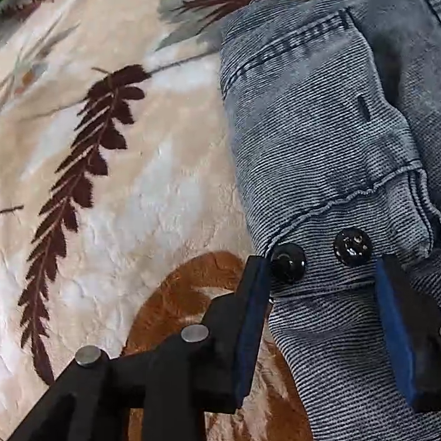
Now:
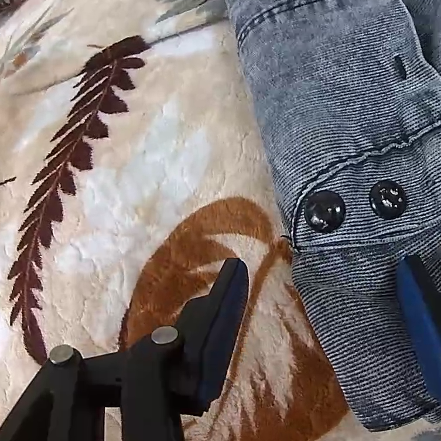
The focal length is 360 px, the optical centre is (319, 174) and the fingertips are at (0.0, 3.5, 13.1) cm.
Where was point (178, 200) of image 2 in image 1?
[170, 248]
